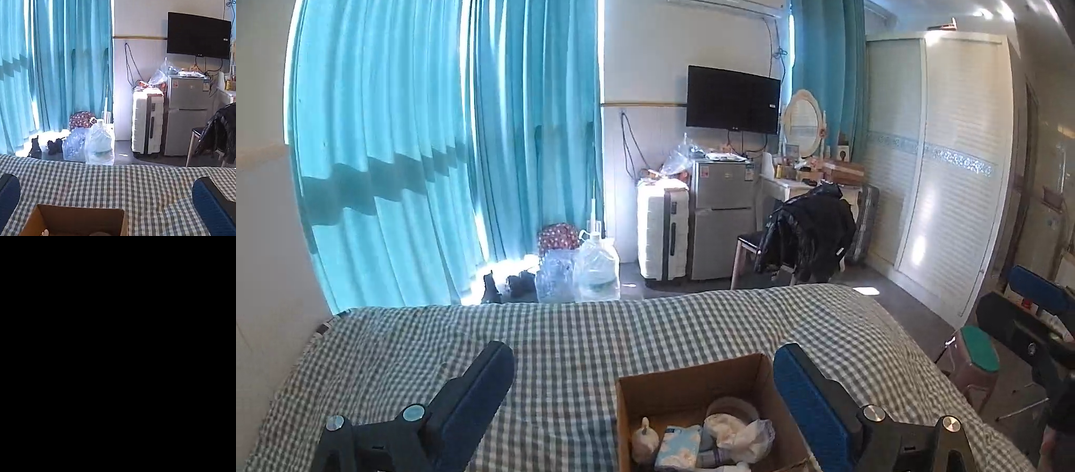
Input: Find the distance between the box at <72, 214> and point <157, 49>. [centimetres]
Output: 199
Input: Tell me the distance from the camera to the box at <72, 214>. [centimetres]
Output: 46
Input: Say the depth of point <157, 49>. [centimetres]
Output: 212
